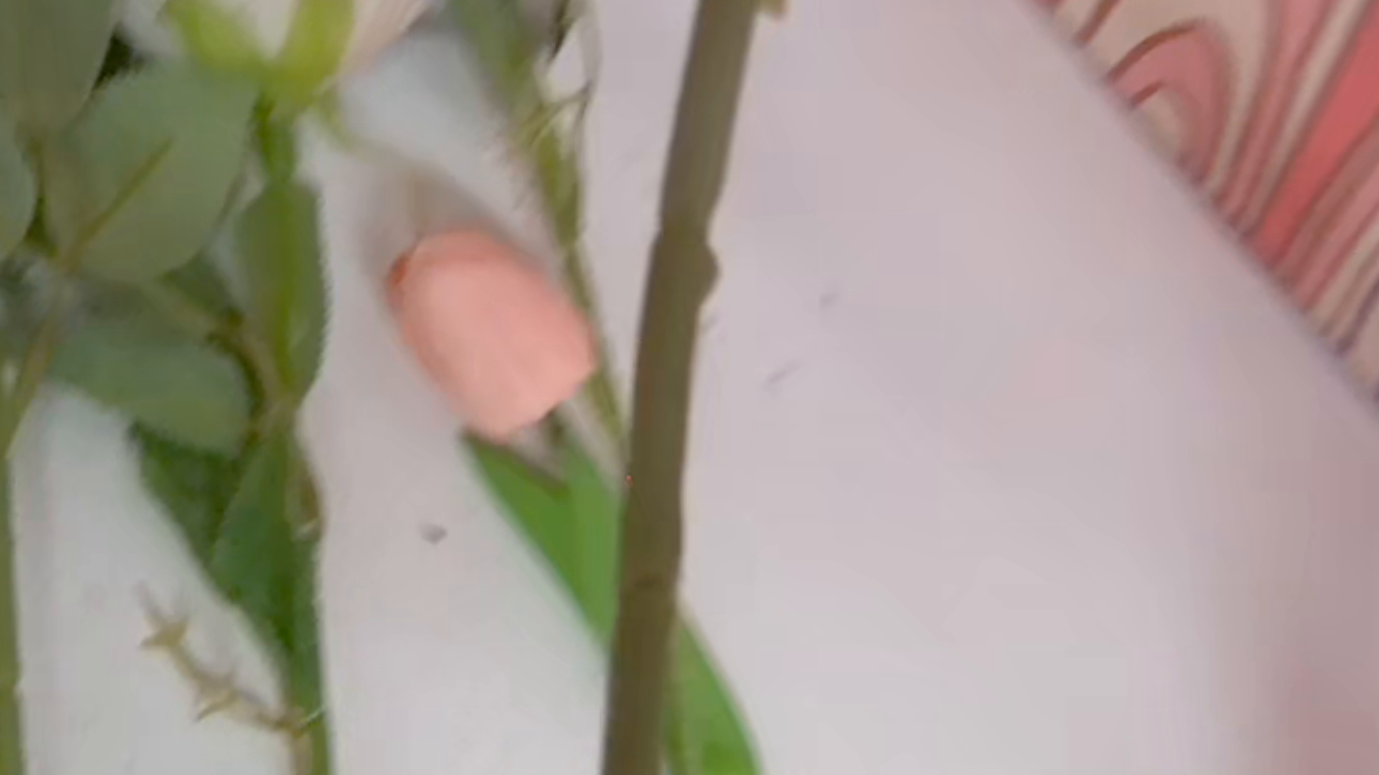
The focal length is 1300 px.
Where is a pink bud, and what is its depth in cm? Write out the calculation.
Pixel: (500, 336)
Opposite edges: (424, 238), (553, 411)
Size in pixels = √((553 − 424)² + (411 − 238)²) = 216 px
Physical size ≈ 4.3 cm
Distance = focal length × physical size ÷ size in pixels = 1300 × 4.3 ÷ 216 = 25.9 cm
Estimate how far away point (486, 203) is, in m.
0.31
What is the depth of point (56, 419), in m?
0.25
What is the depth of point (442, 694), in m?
0.27
